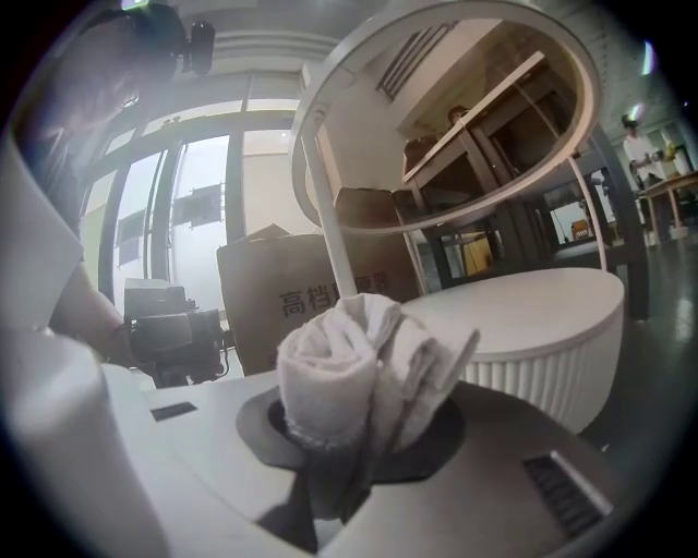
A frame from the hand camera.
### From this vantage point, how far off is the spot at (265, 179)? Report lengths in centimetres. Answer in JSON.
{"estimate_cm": 148.4}

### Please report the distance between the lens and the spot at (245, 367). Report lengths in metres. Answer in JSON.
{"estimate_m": 0.384}

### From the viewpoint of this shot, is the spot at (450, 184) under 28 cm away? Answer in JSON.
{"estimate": false}

